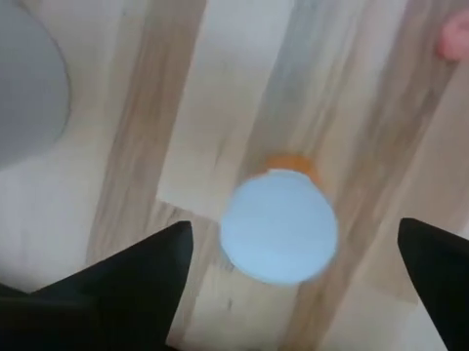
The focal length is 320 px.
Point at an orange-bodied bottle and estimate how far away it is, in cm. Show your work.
Location: (278, 226)
Opposite edges: (222, 247), (328, 201)
Size in pixels = sqrt((328 - 222)^2 + (247 - 201)^2) = 116 px
Actual size ≈ 4.2 cm
Depth = focal length * actual size / size in pixels = 320 * 4.2 / 116 = 11.6 cm
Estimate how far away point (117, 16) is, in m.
0.167
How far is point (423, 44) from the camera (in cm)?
15.6
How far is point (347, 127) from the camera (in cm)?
17.0
